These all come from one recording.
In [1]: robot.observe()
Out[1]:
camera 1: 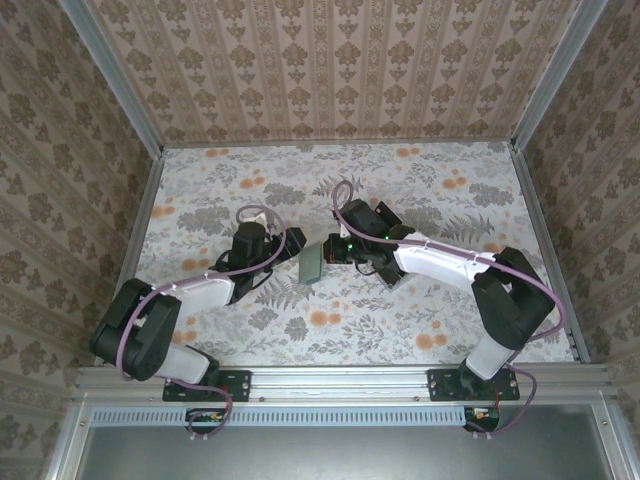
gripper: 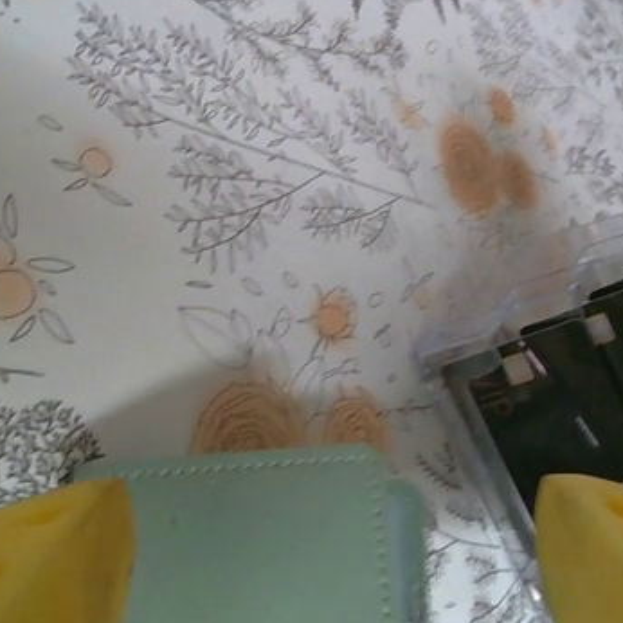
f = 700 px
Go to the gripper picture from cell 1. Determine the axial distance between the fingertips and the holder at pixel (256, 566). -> roughly 27 millimeters
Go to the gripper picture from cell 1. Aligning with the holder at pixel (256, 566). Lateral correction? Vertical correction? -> left: 15 millimeters / down: 44 millimeters
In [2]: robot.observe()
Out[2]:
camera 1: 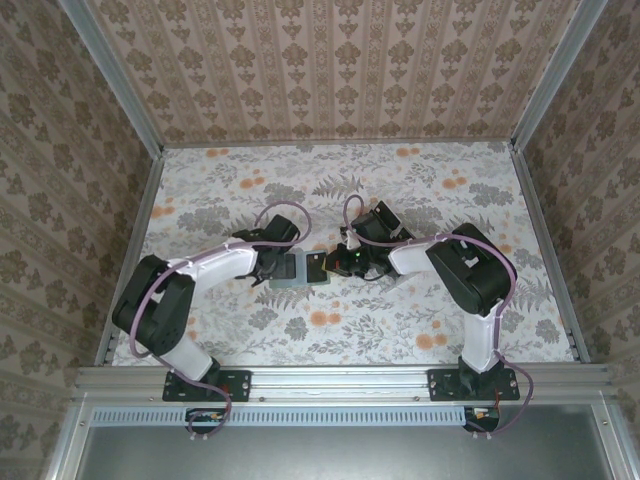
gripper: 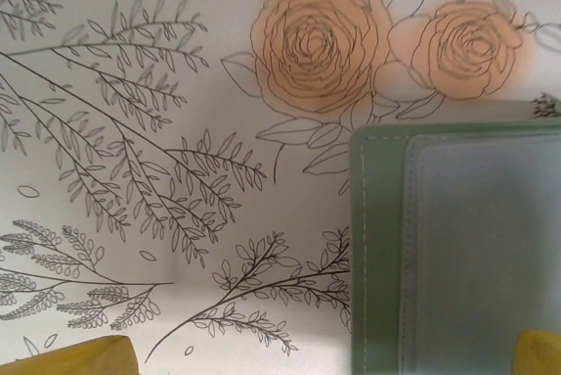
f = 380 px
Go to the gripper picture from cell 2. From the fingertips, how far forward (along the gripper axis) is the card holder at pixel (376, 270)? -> roughly 20 millimeters
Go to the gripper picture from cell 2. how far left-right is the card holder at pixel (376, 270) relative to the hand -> right: 15 millimeters
